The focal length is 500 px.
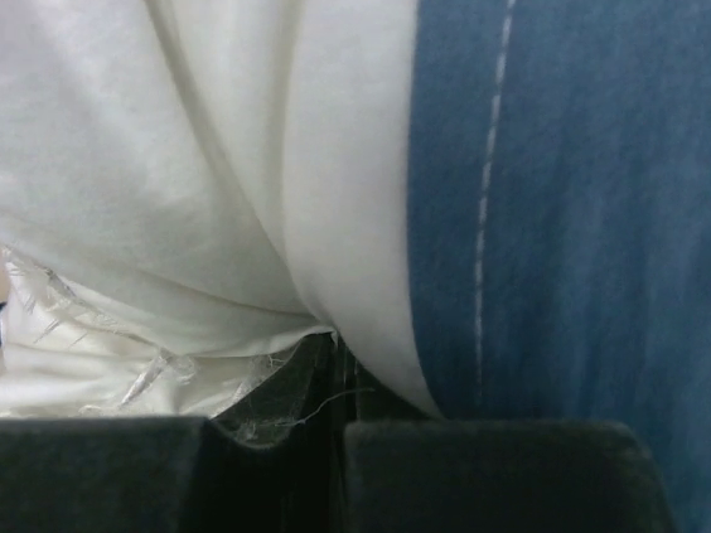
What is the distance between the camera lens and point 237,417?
3.06 inches

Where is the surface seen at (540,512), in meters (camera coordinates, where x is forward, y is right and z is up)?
(0.030, 0.011, -0.015)

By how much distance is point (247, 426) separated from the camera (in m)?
0.073

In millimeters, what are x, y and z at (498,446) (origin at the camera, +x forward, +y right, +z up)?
(33, 10, -12)

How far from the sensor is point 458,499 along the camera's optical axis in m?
0.031

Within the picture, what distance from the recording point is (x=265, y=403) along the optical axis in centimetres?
8.5

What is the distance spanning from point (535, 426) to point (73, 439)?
0.032 metres

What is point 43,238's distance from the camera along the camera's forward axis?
0.408 feet

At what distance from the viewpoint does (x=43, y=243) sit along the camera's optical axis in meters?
0.125

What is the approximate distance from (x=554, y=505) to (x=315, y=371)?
2.88 inches

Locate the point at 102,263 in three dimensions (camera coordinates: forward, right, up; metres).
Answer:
(0.128, -0.065, 0.001)

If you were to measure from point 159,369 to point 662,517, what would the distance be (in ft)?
0.488

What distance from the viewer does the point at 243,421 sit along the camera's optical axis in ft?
0.249

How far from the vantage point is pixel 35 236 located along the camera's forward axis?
0.408ft

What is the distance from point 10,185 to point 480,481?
5.01 inches

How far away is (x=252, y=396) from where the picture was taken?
0.292 feet

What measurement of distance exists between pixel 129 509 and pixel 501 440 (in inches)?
0.96
